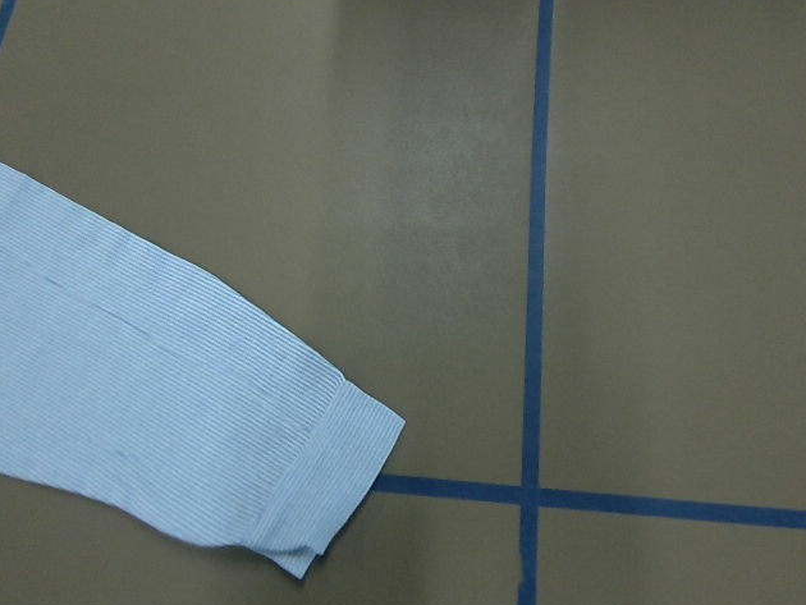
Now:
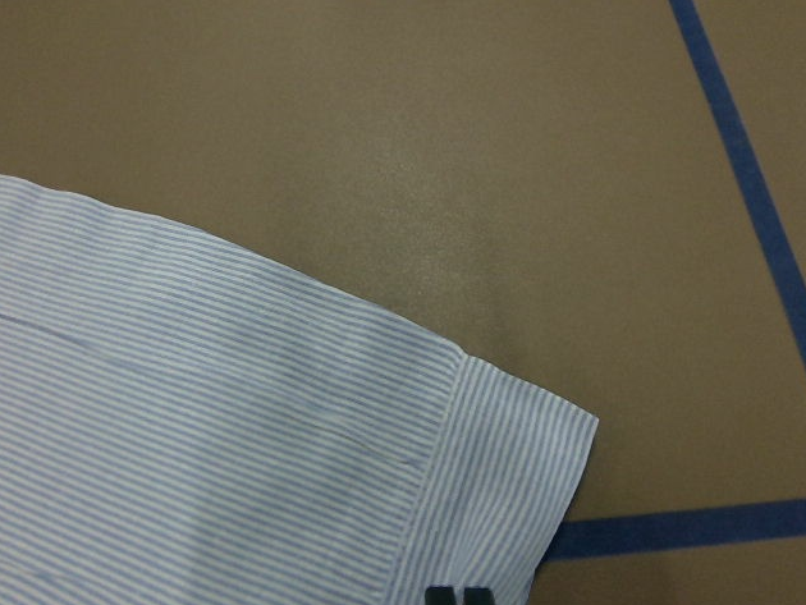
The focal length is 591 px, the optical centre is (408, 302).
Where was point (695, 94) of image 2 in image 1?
[521, 242]
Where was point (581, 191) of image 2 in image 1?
[434, 294]
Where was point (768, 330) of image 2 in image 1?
[508, 395]
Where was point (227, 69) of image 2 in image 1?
[247, 172]
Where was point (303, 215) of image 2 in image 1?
[276, 280]
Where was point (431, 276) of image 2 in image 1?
[339, 331]
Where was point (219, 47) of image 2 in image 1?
[245, 154]
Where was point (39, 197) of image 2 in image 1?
[129, 240]
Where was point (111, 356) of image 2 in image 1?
[161, 344]
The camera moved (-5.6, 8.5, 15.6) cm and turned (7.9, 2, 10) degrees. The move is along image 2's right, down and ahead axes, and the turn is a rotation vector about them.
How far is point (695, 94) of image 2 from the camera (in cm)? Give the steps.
Match in image 1: (521, 242)
Lens distortion: small
Corrected for the turn = (521, 242) rotated by (-7.9, -2, -10) degrees = (494, 307)
Shift in y = 307 - 94 = 213 px
Pixels from centre = 307 - 302 = 5 px
Depth = (focal length * move down - pixels from centre * move ahead) / shift = (591 * 8.5 - 5 * 15.6) / 213 = (5023.5 - 78) / 213 = 4945.5 / 213 = 23.2 cm
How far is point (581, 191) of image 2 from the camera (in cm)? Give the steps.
Match in image 1: (434, 294)
Lens distortion: small
Corrected for the turn = (434, 294) rotated by (-7.9, -2, -10) degrees = (419, 373)
Shift in y = 373 - 191 = 182 px
Pixels from centre = 373 - 302 = 71 px
Depth = (focal length * move down - pixels from centre * move ahead) / shift = (591 * 8.5 - 71 * 15.6) / 182 = (5023.5 - 1107.6) / 182 = 3915.9 / 182 = 21.5 cm
